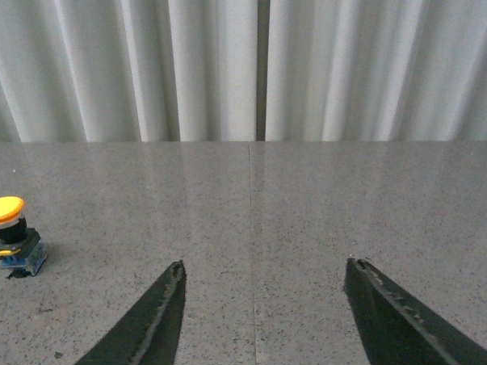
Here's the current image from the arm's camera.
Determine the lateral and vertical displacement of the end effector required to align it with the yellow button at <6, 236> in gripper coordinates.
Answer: 217 millimetres to the left and 112 millimetres down.
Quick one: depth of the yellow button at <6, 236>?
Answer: Approx. 299 millimetres.
